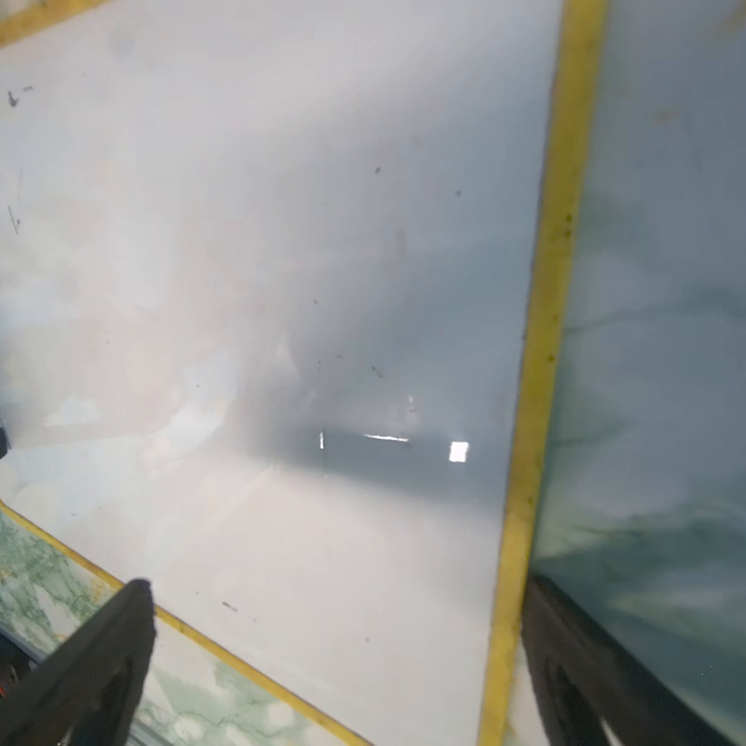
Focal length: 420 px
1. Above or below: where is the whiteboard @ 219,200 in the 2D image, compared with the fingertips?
Above.
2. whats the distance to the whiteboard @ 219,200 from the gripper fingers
About 9.5 centimeters.
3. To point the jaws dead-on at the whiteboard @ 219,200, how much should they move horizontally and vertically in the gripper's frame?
2.7 centimeters left, 7.6 centimeters up.
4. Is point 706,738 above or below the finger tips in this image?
Below.
